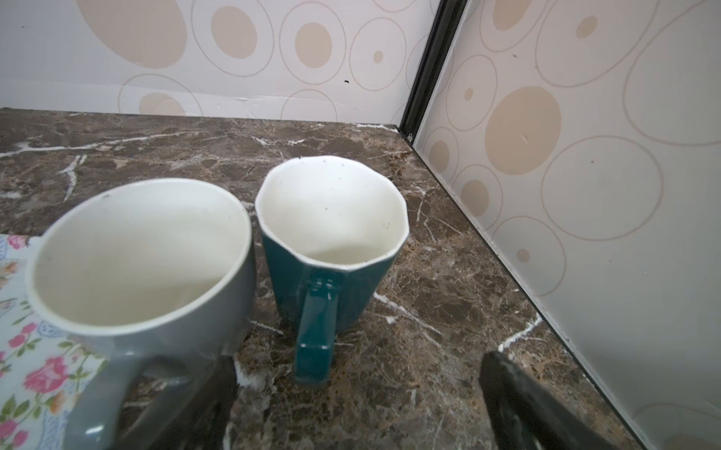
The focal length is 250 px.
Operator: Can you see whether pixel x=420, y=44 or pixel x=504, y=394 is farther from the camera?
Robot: pixel x=420, y=44
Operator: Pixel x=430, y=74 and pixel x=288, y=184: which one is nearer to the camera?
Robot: pixel x=288, y=184
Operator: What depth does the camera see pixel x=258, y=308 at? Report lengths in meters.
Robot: 0.204
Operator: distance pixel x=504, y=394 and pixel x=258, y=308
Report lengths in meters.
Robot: 0.180
